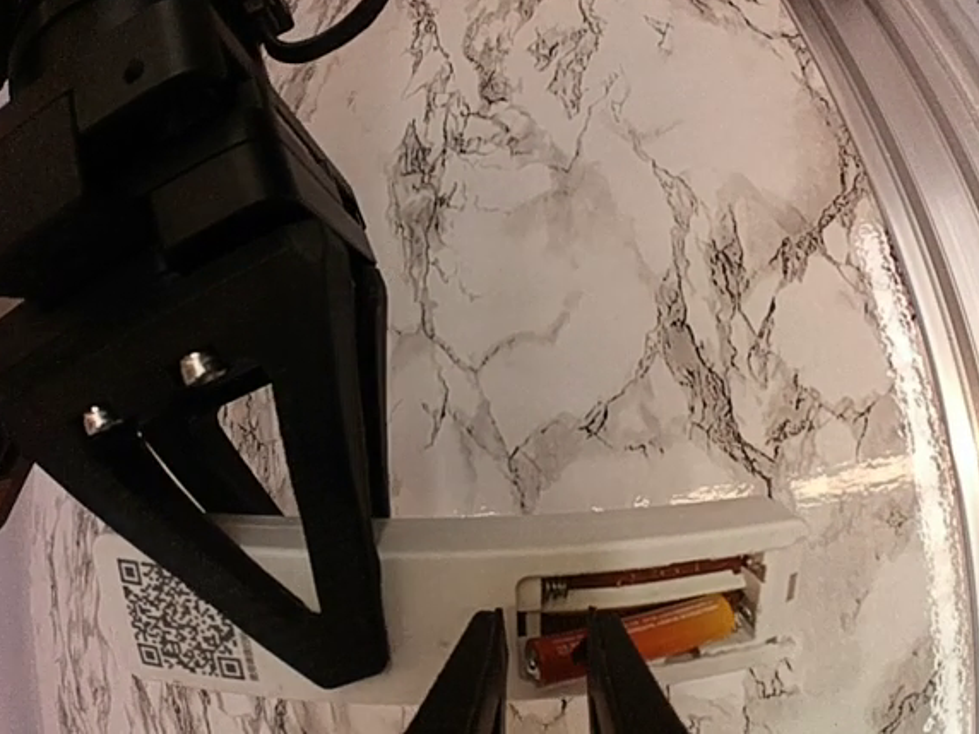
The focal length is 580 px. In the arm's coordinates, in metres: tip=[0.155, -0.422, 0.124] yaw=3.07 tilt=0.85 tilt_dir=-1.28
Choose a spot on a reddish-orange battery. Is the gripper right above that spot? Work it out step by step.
Reddish-orange battery: at (683, 627)
Spot straight below the gripper: (557, 630)
Gap right in the image ~ 0.021 m
Gap up in the image ~ -0.001 m
Image right, in the arm's axes = (cos(yaw), sin(yaw)) = (cos(3.07), sin(3.07)) = (-0.997, 0.072)
Image up, in the arm's axes = (-sin(yaw), cos(yaw)) = (-0.072, -0.997)
Move = gap right * image right + gap up * image up = 0.021 * (-0.997, 0.072) + (-0.001) * (-0.072, -0.997) = (-0.021, 0.003) m
Target = tip + move = (0.155, -0.422) + (-0.021, 0.003) = (0.134, -0.419) m
Distance to move = sqrt((-0.021)**2 + 0.003**2) = 0.021 m
Lined up (within 0.02 m)? 0.021 >= 0.02, so no
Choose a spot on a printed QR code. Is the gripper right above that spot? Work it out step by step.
Printed QR code: at (180, 632)
Spot straight below the gripper: (557, 630)
Gap right in the image ~ -0.066 m
Gap up in the image ~ -0.005 m
Image right, in the arm's axes = (cos(yaw), sin(yaw)) = (cos(3.07), sin(3.07)) = (-0.997, 0.072)
Image up, in the arm's axes = (-sin(yaw), cos(yaw)) = (-0.072, -0.997)
Move = gap right * image right + gap up * image up = -0.066 * (-0.997, 0.072) + (-0.005) * (-0.072, -0.997) = (0.066, 0.000) m
Target = tip + move = (0.155, -0.422) + (0.066, 0.000) = (0.221, -0.422) m
Distance to move = sqrt(0.066**2 + 0.000**2) = 0.066 m
Lined up (within 0.02 m)? 0.066 >= 0.02, so no
